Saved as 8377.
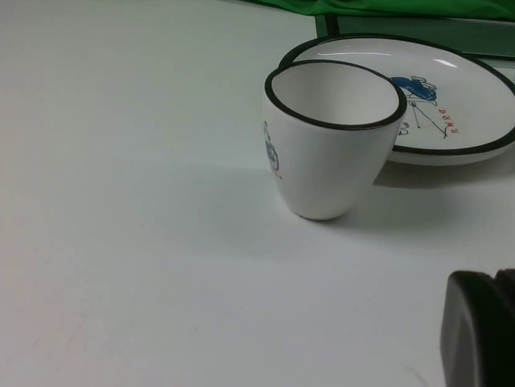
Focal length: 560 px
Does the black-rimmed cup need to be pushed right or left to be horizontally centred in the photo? Left.
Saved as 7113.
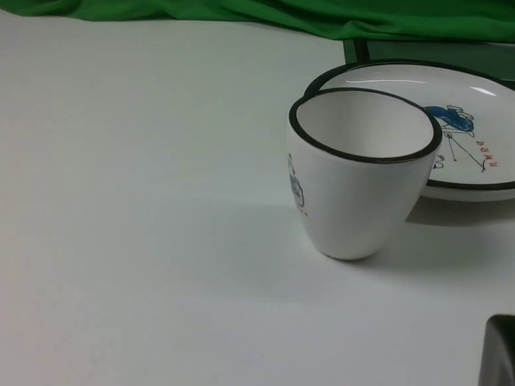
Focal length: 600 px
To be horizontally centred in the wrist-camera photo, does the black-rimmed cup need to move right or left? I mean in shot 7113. Left.
